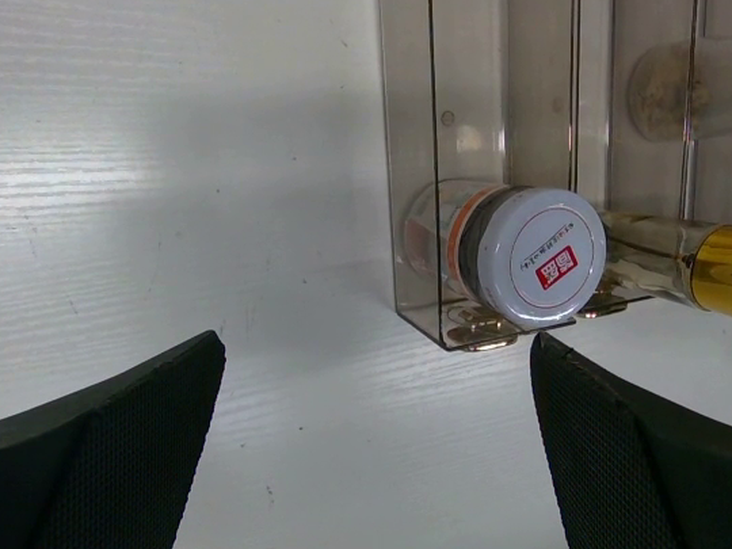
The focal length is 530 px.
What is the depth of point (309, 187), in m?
0.282
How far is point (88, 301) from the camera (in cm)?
25.2
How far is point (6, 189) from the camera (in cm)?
23.1
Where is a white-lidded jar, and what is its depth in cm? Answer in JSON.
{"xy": [522, 248], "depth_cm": 22.4}
